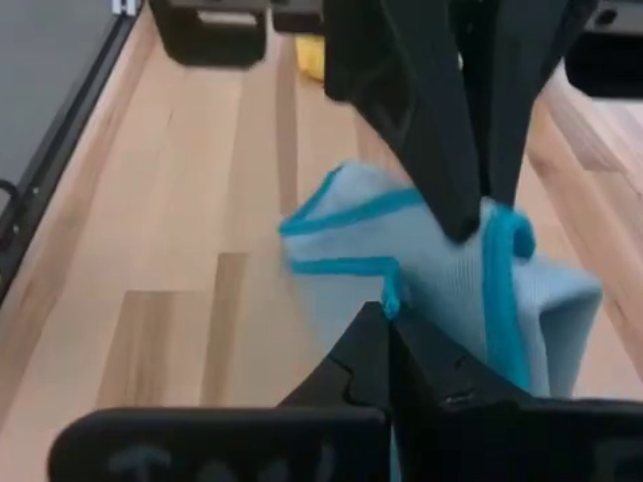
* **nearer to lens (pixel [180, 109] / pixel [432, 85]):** Pixel [432, 85]
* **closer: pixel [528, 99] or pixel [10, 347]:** Pixel [528, 99]
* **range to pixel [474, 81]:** 10.6 cm
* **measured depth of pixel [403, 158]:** 11.6 cm
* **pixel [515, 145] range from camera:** 9.8 cm
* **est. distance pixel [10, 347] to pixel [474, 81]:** 21.8 cm
